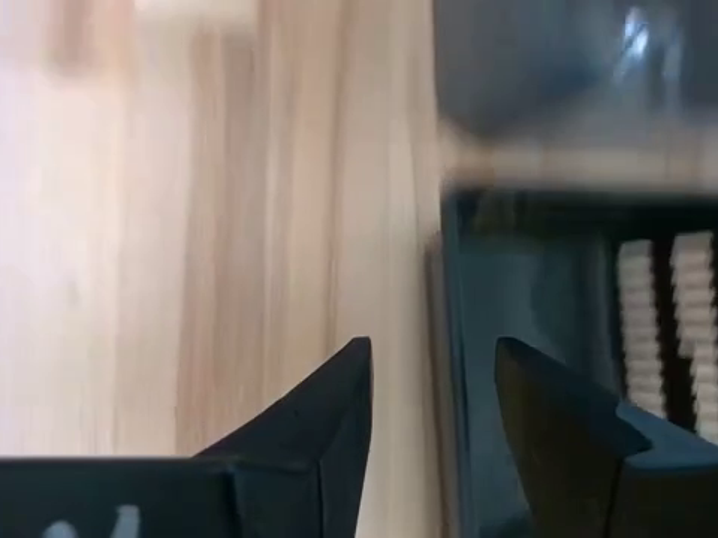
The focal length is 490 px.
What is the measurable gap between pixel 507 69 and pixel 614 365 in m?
0.139

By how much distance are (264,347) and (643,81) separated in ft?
0.696

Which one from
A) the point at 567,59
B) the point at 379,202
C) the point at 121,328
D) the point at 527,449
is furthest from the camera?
the point at 567,59

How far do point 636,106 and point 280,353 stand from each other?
198 mm

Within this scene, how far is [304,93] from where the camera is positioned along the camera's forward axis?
0.605ft

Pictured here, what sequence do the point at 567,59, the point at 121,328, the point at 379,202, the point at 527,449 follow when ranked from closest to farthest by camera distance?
the point at 527,449 < the point at 121,328 < the point at 379,202 < the point at 567,59

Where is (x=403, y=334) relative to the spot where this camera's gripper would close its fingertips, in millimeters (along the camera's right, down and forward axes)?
(-1, 6, 81)

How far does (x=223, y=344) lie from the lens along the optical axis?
0.174m

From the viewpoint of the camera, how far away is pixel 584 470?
0.064 metres

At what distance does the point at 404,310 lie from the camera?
0.189 m

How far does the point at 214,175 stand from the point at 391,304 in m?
0.080

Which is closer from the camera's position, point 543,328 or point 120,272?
point 120,272

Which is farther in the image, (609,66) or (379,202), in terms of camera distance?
(609,66)

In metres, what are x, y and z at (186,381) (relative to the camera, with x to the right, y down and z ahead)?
(-0.059, 0.039, 0.171)

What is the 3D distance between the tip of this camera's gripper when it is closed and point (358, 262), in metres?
0.083

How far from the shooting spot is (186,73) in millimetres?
175

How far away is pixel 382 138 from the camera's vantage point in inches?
7.49

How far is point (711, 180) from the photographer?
230 mm

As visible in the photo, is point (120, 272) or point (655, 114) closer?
point (120, 272)

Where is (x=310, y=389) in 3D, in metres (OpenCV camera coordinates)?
(-0.008, 0.019, 0.078)

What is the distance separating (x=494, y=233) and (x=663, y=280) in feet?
0.251

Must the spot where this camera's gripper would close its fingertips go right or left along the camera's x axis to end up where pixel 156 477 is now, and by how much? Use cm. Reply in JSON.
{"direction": "left", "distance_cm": 3.3}

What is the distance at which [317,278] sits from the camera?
0.182 metres

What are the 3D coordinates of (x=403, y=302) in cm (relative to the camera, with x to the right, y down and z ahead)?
(1.8, 1.3, 18.9)

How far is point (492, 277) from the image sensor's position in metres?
0.198

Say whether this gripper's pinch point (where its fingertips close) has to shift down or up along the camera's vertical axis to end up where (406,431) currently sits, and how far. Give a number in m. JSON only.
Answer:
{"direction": "down", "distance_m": 0.044}
